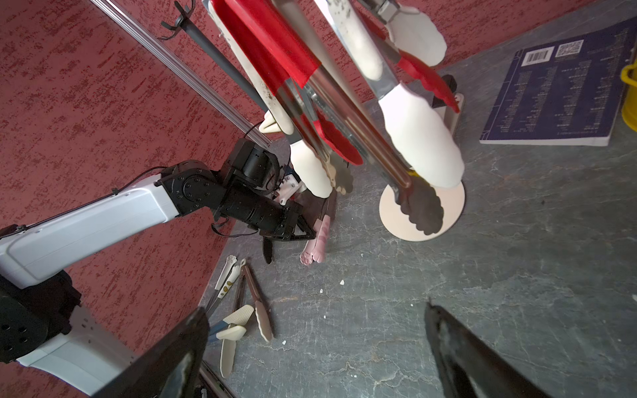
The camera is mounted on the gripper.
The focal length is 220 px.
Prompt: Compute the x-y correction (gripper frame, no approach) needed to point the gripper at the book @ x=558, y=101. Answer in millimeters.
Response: right by 344 millimeters; up by 57 millimeters

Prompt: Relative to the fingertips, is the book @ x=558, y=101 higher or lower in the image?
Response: higher

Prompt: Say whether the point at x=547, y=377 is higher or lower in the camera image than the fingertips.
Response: lower

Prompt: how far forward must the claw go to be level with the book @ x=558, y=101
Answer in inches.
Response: approximately 10.9 inches

